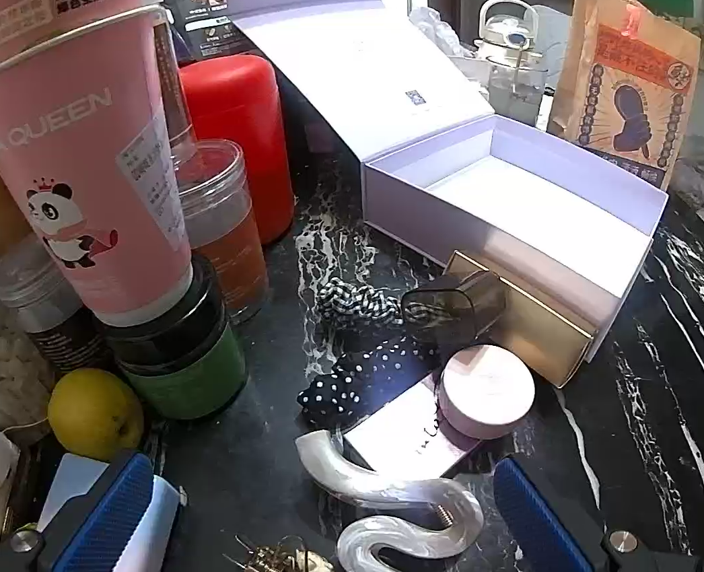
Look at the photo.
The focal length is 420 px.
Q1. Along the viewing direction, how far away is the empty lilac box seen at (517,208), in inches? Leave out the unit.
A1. 15.2

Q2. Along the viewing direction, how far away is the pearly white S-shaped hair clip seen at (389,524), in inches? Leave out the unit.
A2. 5.9

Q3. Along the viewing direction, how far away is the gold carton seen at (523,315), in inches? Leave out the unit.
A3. 8.9

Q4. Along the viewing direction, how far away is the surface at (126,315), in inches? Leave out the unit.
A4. 6.8

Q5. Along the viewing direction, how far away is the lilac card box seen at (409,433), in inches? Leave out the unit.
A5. 8.0

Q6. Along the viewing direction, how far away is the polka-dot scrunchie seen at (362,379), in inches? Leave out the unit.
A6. 8.9

